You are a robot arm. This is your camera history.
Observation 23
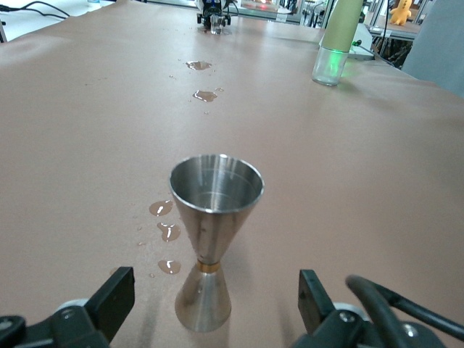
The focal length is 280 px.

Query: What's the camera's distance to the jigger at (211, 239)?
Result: roughly 14.2cm
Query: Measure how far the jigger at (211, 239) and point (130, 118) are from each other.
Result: roughly 34.9cm
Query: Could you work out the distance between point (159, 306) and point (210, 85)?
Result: roughly 49.6cm
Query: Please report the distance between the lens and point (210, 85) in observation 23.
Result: roughly 60.7cm
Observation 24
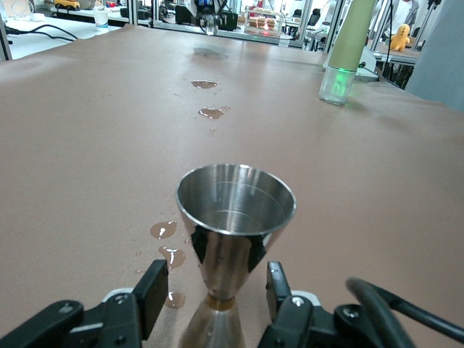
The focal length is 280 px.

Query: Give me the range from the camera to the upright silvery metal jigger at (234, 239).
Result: roughly 9.8cm
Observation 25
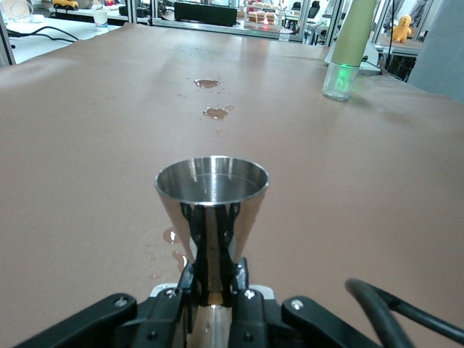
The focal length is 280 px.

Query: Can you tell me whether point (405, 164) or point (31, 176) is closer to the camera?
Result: point (31, 176)
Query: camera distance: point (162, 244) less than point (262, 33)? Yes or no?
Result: yes
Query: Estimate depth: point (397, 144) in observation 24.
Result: roughly 53.0cm
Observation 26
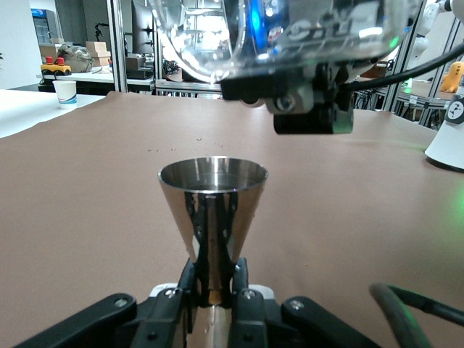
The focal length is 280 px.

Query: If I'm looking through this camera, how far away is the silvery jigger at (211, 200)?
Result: roughly 10.1cm
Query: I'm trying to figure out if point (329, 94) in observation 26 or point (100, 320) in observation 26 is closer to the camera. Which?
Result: point (100, 320) in observation 26
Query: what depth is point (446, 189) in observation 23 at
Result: roughly 39.3cm
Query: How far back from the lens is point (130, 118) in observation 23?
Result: roughly 43.4cm
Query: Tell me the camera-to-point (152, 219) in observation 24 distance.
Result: roughly 26.7cm
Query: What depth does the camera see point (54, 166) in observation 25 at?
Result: roughly 32.7cm
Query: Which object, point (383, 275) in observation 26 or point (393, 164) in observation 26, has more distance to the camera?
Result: point (393, 164) in observation 26
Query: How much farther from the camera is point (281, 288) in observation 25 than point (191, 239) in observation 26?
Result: 11.2cm
